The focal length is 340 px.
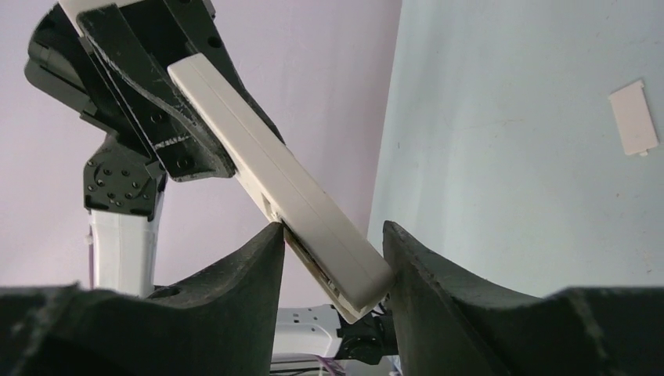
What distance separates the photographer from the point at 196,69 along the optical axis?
0.541 feet

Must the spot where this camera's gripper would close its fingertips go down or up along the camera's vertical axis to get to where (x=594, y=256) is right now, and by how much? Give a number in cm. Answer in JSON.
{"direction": "down", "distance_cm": 4.5}

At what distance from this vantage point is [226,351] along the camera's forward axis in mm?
74

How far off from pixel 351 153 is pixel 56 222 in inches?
24.94

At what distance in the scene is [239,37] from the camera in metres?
0.719

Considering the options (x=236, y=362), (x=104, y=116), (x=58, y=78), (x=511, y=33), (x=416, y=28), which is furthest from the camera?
(x=416, y=28)

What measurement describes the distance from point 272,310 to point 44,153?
75.3 centimetres

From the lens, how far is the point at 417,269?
0.306 ft

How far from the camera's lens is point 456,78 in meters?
0.537

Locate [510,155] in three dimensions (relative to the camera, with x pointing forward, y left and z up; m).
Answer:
(0.418, -0.219, 0.042)

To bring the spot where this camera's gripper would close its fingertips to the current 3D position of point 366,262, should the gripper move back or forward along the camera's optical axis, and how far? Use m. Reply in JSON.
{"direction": "back", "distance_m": 0.031}

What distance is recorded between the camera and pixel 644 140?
281 millimetres

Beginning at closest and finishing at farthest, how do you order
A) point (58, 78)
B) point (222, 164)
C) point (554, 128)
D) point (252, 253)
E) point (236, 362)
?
point (236, 362), point (252, 253), point (222, 164), point (58, 78), point (554, 128)

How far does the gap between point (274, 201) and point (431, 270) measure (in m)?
0.066

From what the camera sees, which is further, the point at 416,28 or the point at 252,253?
the point at 416,28

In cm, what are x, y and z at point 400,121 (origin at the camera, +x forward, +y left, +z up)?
(70.6, -13.8, 14.2)

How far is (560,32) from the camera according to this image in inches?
14.47

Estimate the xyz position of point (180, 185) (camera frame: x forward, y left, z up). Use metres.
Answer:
(0.719, 0.330, 0.009)

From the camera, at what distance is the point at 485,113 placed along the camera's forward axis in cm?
46.7

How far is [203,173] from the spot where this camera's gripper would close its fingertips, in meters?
0.084

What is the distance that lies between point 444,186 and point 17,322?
547 millimetres

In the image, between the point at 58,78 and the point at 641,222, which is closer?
the point at 58,78

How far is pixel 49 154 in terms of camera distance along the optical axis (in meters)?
0.643

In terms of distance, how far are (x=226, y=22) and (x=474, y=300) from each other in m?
0.787

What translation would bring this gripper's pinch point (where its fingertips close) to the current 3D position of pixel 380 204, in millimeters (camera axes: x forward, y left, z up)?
(610, -103, -17)

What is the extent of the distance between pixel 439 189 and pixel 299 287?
45.7 cm

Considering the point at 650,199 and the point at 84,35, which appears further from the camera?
the point at 650,199
